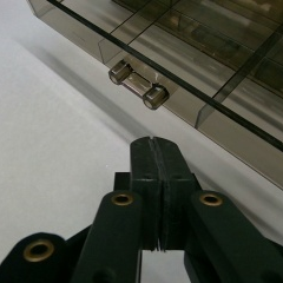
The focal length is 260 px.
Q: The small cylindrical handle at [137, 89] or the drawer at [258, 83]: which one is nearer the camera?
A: The small cylindrical handle
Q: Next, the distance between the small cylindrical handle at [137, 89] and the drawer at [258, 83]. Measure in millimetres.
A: 104 millimetres
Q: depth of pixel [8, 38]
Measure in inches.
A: 8.7 inches
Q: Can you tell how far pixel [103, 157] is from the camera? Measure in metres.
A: 0.162 metres
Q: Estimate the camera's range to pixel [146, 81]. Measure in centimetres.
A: 13.2 centimetres
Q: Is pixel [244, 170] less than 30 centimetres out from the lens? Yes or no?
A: Yes
